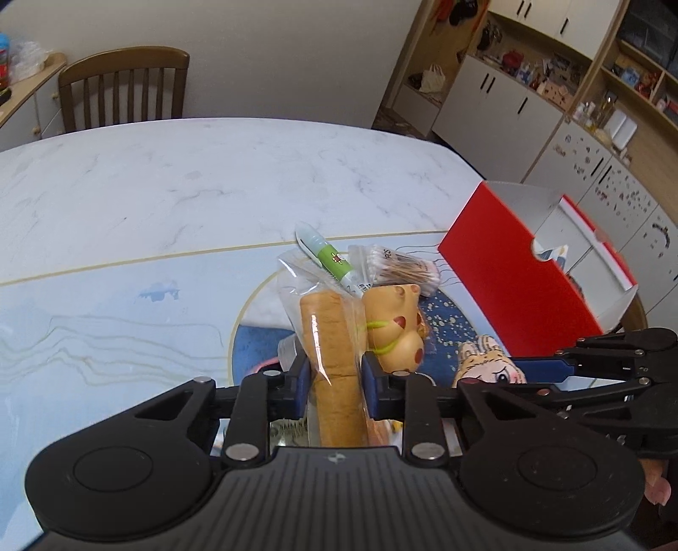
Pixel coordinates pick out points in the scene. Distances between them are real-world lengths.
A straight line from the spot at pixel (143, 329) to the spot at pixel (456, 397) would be 9 in long.
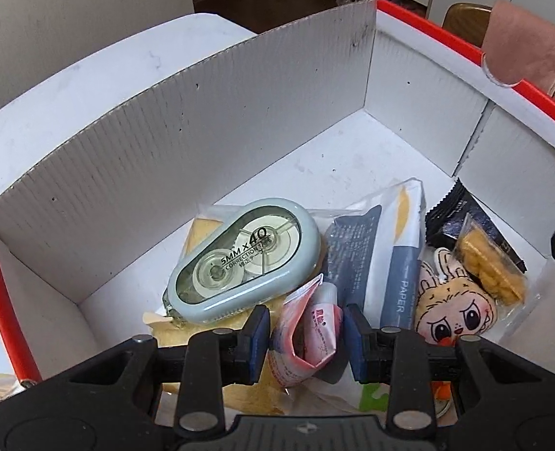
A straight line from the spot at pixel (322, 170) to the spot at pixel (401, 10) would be 5 in long.
